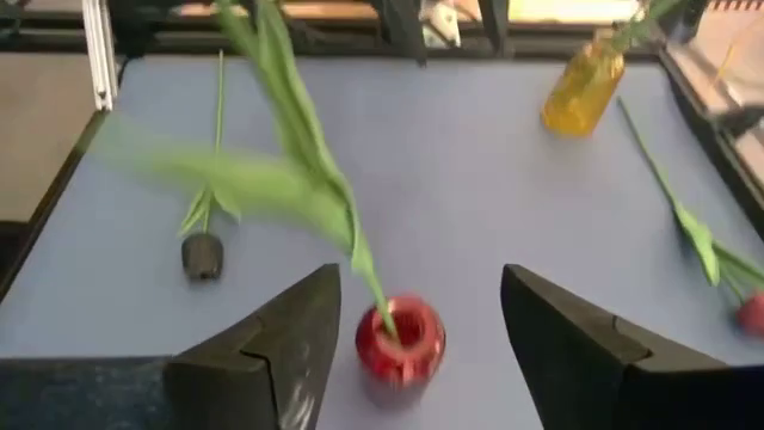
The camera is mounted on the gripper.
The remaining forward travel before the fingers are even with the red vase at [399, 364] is 0.062 metres.
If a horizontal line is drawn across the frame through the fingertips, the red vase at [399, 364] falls below it.
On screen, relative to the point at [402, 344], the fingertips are higher.
